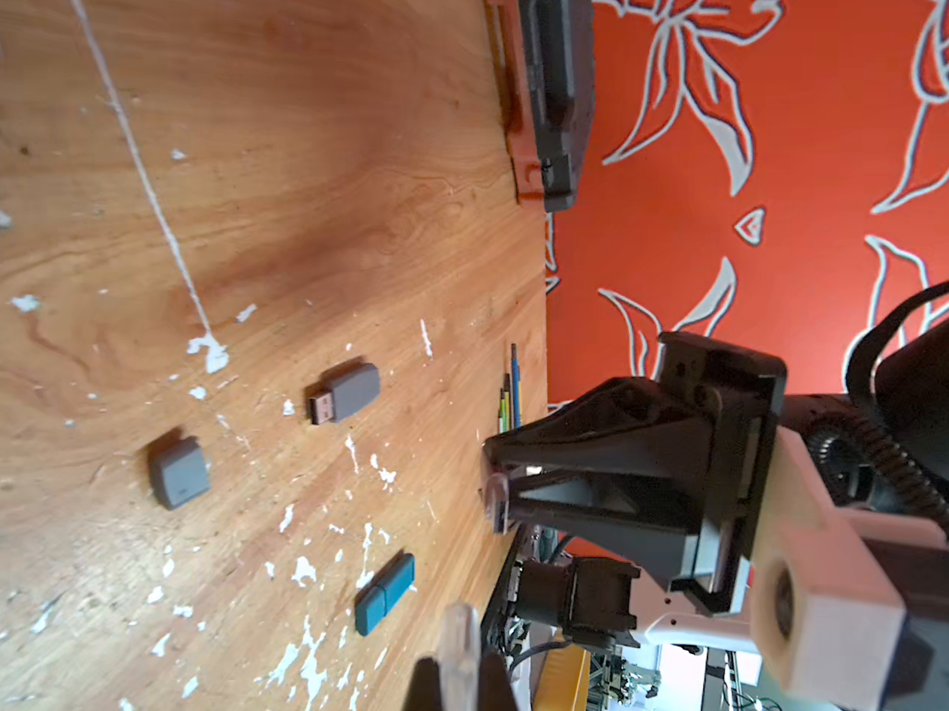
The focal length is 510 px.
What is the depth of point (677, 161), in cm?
63.3
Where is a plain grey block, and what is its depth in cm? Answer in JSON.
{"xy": [178, 468], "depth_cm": 15.5}
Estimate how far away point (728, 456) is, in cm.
20.2
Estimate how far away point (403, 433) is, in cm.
31.1
